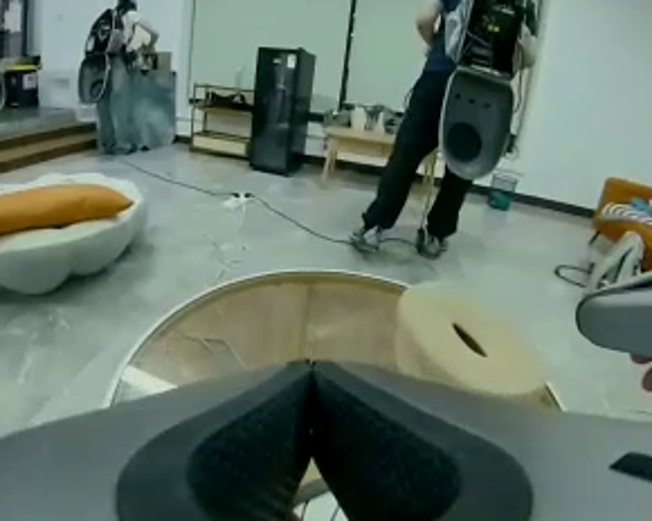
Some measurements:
Can you tell how far the white beanbag is from the camera? 0.90 m
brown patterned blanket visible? no
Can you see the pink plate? no
